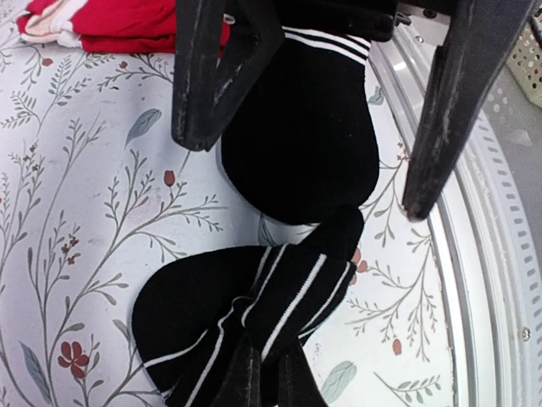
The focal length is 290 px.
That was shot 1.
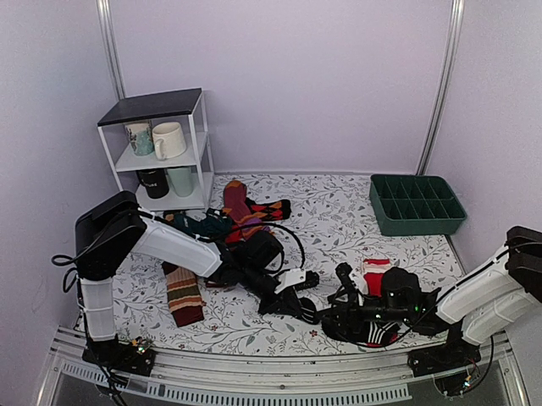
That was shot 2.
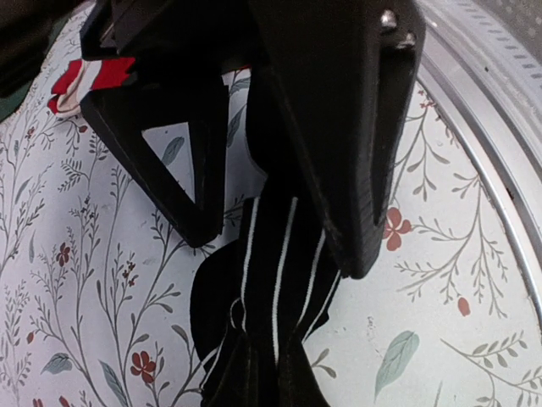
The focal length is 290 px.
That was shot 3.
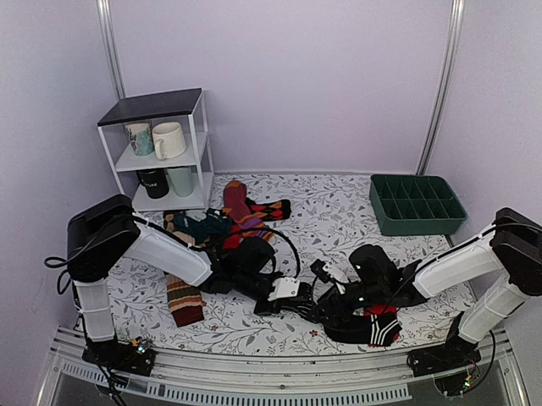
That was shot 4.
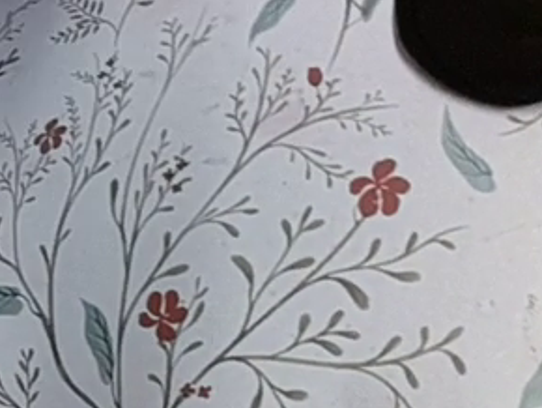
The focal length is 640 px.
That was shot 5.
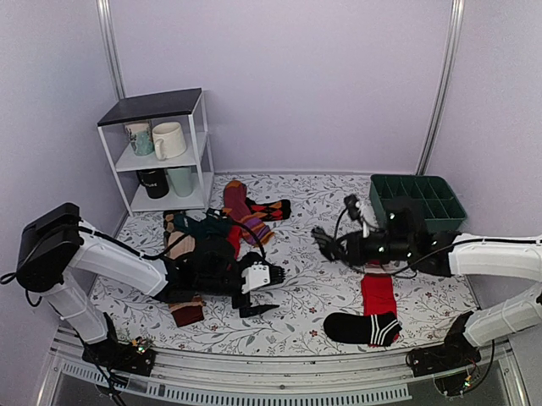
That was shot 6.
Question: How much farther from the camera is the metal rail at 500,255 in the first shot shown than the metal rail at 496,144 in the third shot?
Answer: 30 millimetres

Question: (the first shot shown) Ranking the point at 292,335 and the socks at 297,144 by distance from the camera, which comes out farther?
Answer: the socks at 297,144

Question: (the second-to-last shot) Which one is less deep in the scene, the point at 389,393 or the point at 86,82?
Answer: the point at 389,393

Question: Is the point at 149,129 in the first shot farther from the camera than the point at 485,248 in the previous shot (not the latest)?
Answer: no

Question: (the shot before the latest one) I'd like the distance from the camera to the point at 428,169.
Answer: around 186 millimetres

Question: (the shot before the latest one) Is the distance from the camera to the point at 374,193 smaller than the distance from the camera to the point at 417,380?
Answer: no

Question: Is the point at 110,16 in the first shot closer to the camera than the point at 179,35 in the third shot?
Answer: no

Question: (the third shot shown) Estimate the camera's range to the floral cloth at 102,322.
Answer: around 123 millimetres

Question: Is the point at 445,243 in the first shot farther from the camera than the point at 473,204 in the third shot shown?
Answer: yes

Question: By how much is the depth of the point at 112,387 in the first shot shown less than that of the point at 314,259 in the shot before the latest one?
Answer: 94 millimetres

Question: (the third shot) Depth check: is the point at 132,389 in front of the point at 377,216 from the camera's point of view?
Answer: no

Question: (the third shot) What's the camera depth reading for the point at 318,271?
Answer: around 89 millimetres

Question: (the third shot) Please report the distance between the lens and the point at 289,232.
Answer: around 90 millimetres

